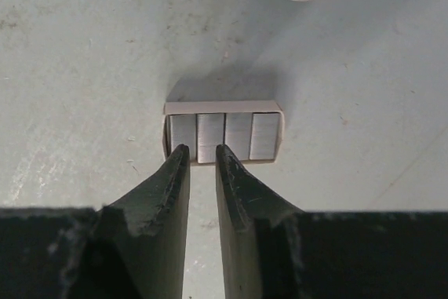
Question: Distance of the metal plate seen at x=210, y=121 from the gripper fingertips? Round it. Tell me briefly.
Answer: 0.02 meters away.

